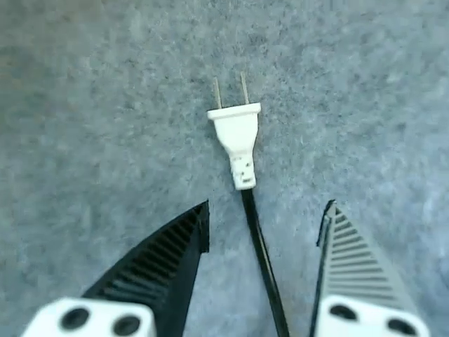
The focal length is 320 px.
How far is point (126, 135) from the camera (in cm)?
16.3
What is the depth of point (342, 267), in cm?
8.9
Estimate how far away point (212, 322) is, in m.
0.158
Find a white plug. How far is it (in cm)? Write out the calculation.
Location: (234, 122)
Edges: (215, 129), (257, 132)
Span in the image = √((257 − 215)² + (132 − 129)²) = 42 px
Real span ≈ 1.8 cm
Distance from the camera = focal length × real span / span in the image = 320 × 1.8 / 42 = 13.7 cm
